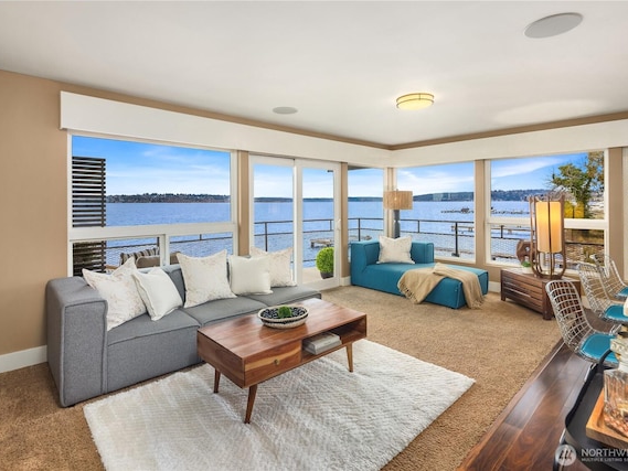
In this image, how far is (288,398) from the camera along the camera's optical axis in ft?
8.14

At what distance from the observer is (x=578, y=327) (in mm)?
2518

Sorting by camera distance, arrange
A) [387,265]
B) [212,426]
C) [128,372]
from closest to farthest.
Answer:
[212,426] < [128,372] < [387,265]

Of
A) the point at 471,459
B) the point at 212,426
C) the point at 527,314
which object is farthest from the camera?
the point at 527,314

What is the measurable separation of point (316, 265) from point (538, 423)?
13.1 feet

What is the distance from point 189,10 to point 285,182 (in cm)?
320

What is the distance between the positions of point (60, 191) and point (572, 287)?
434cm

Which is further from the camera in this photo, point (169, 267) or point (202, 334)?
point (169, 267)

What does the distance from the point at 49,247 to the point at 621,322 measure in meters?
4.89

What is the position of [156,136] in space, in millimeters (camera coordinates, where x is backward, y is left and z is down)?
(-3681, 1671, -1050)

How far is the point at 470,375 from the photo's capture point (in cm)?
284

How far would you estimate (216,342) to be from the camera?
2344 mm

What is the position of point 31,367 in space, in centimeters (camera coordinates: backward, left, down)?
(-300, 246, 115)

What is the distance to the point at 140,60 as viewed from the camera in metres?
2.74

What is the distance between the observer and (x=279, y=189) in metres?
5.14

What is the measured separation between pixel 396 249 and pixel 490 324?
2.11 m

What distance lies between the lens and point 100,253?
3.50 m

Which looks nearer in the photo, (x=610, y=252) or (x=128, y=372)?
(x=128, y=372)

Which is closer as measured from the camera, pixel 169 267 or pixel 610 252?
pixel 169 267

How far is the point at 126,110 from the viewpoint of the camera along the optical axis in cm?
346

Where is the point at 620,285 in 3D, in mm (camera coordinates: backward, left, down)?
(-3849, -3254, 528)

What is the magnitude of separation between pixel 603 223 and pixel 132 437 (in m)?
5.63

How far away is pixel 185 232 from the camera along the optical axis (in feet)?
13.3
